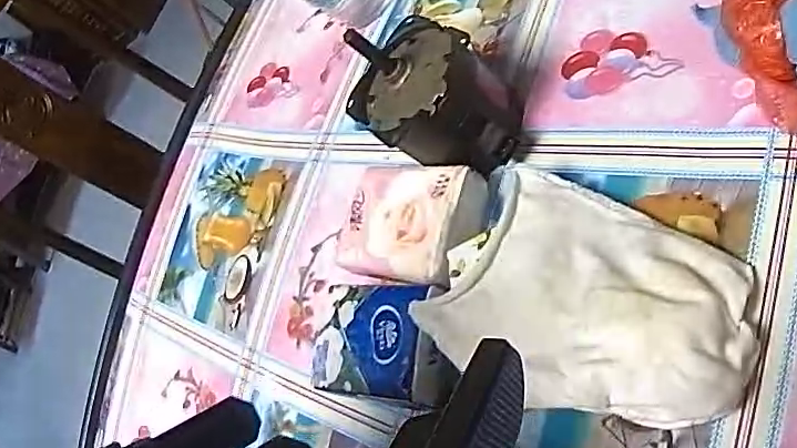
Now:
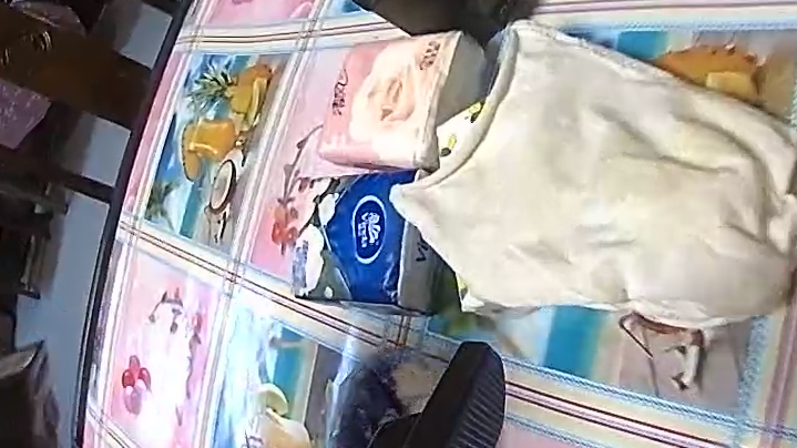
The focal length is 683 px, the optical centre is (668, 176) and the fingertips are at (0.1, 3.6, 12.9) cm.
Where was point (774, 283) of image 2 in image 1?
[730, 394]
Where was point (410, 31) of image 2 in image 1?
[422, 162]
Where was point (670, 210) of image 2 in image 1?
[645, 335]
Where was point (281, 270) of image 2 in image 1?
[297, 361]
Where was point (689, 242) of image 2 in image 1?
[660, 362]
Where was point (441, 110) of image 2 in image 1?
[451, 236]
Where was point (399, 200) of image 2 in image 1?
[416, 314]
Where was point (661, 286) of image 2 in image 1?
[637, 396]
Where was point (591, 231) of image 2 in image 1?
[580, 349]
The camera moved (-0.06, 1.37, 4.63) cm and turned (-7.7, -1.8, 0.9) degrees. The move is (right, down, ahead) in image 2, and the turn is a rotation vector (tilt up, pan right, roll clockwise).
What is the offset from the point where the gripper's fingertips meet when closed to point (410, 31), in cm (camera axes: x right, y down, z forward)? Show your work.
Same point in image 1: (422, 162)
Lens distortion: too large to triangulate
Depth by eye ≈ 27.0 cm
Right of the camera ≈ -10.9 cm
Down from the camera ≈ -6.1 cm
From the fingertips = (right, down, depth) - fingertips = (-10.9, -6.1, 27.0) - (0.1, 3.6, 12.9) = (-11.0, -9.7, 14.1) cm
If I closed now, would that point be between the fingertips? no
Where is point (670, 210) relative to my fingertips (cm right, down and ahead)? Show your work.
Same point in image 1: (645, 335)
Lens distortion: too large to triangulate
Depth by eye ≈ 18.7 cm
Right of the camera = (x - centre x) * depth / focal length = (670 - 668) * 18.7 / 683 = 0.1 cm
Down from the camera = (y - centre y) * depth / focal length = (210 - 176) * 18.7 / 683 = 0.9 cm
From the fingertips = (right, down, depth) - fingertips = (0.1, 0.9, 18.7) - (0.1, 3.6, 12.9) = (0.0, -2.7, 5.8) cm
If I closed now, would that point be between the fingertips? no
